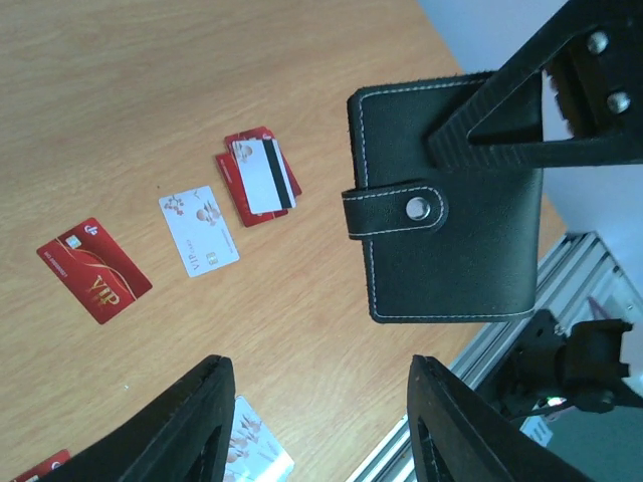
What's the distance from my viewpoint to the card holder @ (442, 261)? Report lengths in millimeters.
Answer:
about 167 mm
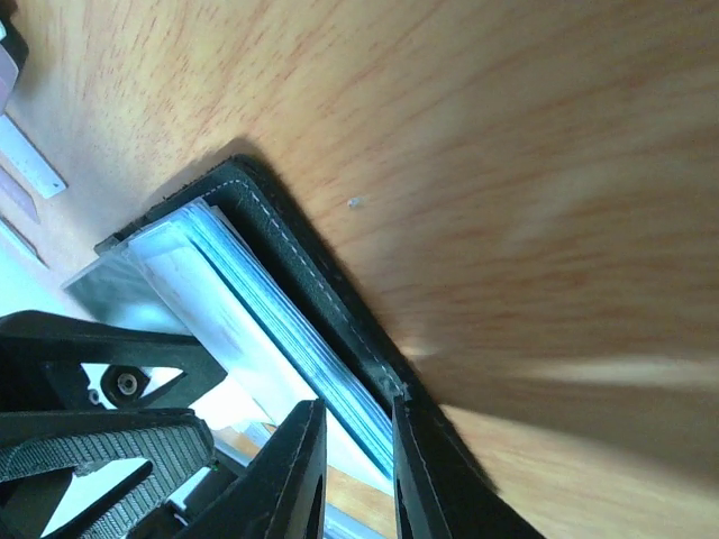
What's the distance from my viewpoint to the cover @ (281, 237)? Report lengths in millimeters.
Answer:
about 82 mm
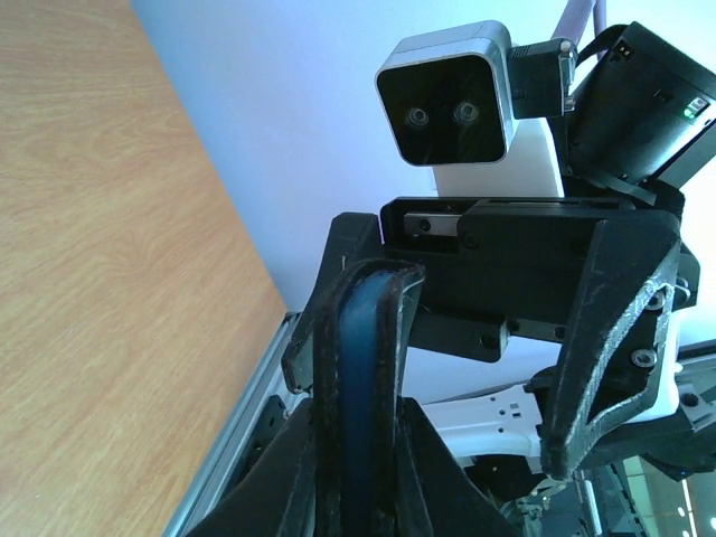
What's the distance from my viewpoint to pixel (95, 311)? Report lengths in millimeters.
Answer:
about 396 mm
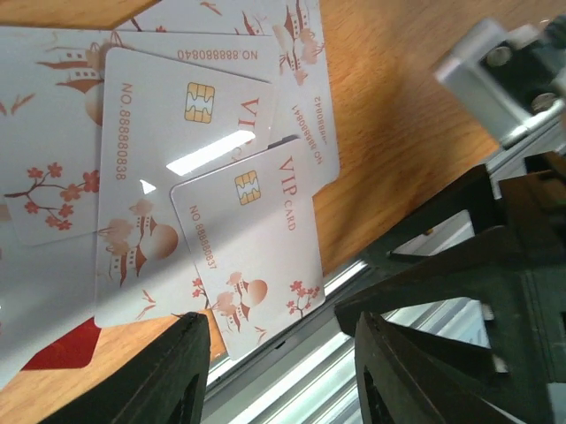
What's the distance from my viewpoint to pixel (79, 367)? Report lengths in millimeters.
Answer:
about 115 mm
